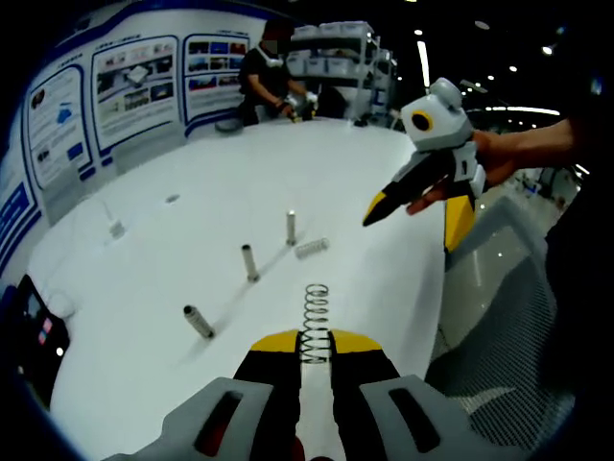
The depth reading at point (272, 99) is 114.3 centimetres.
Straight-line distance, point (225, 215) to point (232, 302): 19.8 centimetres.
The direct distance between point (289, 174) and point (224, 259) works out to 32.4 centimetres.
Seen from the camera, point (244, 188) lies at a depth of 45.8 centimetres.
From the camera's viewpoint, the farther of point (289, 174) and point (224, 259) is point (289, 174).
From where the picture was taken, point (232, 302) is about 23.2 centimetres away.
